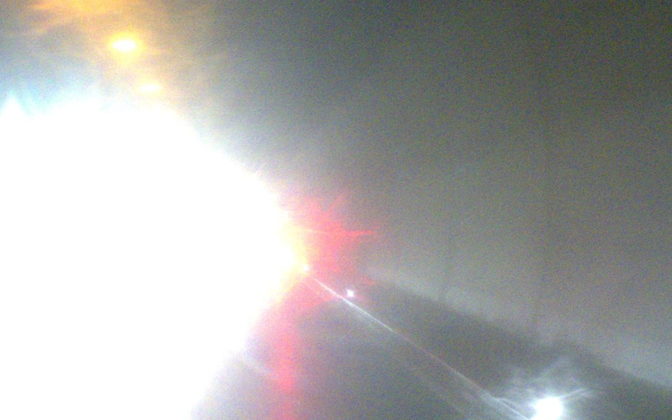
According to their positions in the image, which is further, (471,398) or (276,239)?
(276,239)

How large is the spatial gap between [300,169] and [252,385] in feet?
10.9

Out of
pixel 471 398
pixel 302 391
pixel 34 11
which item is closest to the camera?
pixel 471 398

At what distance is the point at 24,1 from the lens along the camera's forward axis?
3083 cm

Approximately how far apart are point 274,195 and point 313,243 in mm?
959

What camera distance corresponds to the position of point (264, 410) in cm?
2876

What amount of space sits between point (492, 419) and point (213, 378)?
13.9 meters

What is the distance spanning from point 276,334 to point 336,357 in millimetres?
976

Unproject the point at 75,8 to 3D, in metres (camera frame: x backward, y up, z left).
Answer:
(-30.85, 3.22, 4.18)

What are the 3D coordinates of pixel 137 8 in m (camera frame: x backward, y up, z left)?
(-30.15, 3.14, 3.11)

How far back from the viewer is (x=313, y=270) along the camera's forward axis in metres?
29.1

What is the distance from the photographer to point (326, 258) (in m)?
29.1

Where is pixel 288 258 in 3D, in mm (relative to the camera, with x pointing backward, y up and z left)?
(-29174, -731, 718)

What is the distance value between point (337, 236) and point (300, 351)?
1824 millimetres

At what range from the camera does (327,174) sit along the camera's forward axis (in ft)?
95.7

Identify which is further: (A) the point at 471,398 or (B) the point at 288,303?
(B) the point at 288,303

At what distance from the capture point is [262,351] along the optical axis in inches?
1145

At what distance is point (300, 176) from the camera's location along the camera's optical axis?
29.1 meters

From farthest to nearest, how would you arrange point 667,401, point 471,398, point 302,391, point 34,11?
point 34,11, point 302,391, point 471,398, point 667,401

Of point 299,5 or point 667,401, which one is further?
point 299,5

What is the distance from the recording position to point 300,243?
29.4m

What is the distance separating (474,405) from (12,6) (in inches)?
634

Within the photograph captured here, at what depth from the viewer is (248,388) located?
95.5 feet
